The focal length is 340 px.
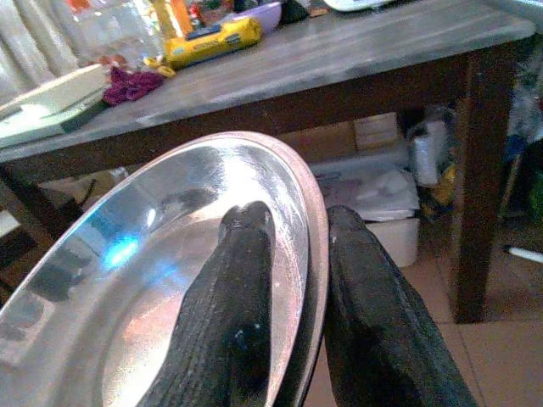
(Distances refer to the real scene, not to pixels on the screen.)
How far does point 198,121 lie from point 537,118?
2.443ft

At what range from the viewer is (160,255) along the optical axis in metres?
0.186

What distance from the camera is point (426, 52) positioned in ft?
1.485

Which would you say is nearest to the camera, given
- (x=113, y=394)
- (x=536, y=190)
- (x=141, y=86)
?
(x=113, y=394)

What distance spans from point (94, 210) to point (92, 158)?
571mm

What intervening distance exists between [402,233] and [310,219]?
88.7cm

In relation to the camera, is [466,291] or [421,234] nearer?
[466,291]

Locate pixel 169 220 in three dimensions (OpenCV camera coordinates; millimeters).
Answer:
(-57, 11, 190)

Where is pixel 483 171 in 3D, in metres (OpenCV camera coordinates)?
(0.349, -0.046, 0.562)

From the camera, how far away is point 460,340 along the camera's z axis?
819 mm

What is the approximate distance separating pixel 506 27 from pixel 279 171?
1.566 feet

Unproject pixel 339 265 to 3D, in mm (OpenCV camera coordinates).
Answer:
(14, 14, 73)

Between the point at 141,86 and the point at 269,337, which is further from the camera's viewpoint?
the point at 141,86

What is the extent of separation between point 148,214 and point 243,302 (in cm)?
14.4

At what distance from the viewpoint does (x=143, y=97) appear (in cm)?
71.0

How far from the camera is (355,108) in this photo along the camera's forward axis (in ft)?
1.727

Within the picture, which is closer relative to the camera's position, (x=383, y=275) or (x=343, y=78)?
(x=383, y=275)

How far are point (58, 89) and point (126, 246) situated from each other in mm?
672

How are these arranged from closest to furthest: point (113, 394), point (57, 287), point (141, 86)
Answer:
point (113, 394), point (57, 287), point (141, 86)

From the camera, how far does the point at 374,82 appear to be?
0.490 meters

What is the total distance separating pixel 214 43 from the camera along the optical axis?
806mm

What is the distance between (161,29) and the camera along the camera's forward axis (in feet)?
3.425

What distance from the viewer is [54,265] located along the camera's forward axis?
183mm
